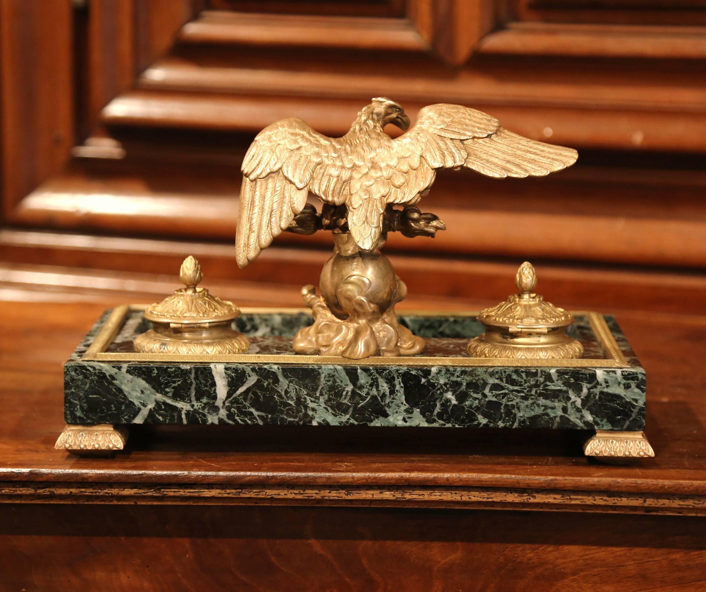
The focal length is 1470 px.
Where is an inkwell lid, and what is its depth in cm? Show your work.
Location: (526, 308)
Edges: (481, 310), (572, 316)
Size in the image = √((572 − 481)² + (316 − 310)²) = 91 px
True size ≈ 5.7 cm
Depth = focal length × true size ÷ size in the image = 1470 × 5.7 ÷ 91 = 92.1 cm
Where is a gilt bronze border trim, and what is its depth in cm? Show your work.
Location: (327, 359)
Edges: (89, 346), (619, 351)
Size in the image = √((619 − 89)² + (351 − 346)²) = 530 px
True size ≈ 32.2 cm
Depth = focal length × true size ÷ size in the image = 1470 × 32.2 ÷ 530 = 89.3 cm
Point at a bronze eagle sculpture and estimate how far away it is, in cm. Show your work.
Location: (374, 168)
Edges: (241, 193), (575, 151)
Size in the image = √((575 − 241)² + (193 − 151)²) = 337 px
True size ≈ 20.4 cm
Depth = focal length × true size ÷ size in the image = 1470 × 20.4 ÷ 337 = 89.0 cm
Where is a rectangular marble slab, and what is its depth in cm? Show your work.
Location: (356, 382)
Edges: (64, 382), (644, 387)
Size in the image = √((644 − 64)² + (387 − 382)²) = 580 px
True size ≈ 34.8 cm
Depth = focal length × true size ÷ size in the image = 1470 × 34.8 ÷ 580 = 88.2 cm
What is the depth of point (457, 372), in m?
0.874
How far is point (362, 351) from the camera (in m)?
0.885
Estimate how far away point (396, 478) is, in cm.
86.1
